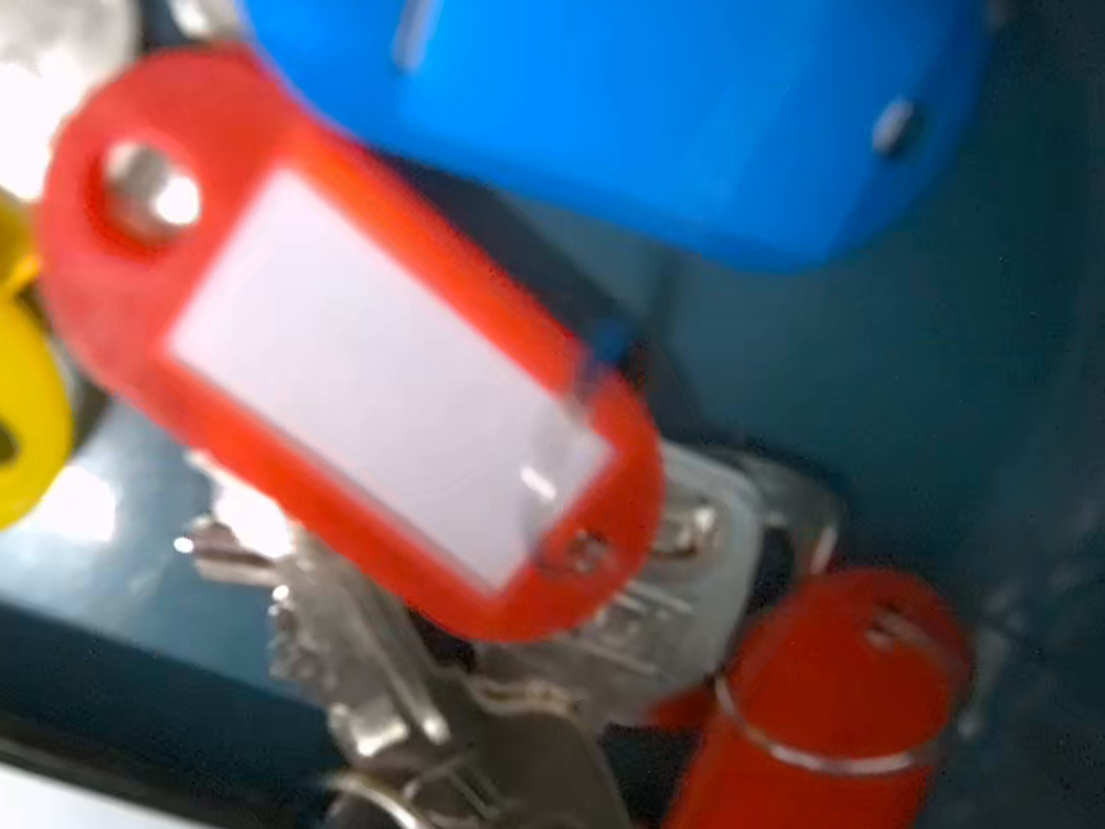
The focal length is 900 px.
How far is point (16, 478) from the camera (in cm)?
6.2
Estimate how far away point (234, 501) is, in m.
0.068
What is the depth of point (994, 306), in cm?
6.7
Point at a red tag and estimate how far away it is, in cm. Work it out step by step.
Location: (316, 333)
Edge pixels: (64, 130), (622, 583)
Size in pixels = sqrt((622 - 64)^2 + (583 - 130)^2) = 719 px
Actual size ≈ 4.5 cm
Distance = focal length * actual size / size in pixels = 900 * 4.5 / 719 = 5.6 cm
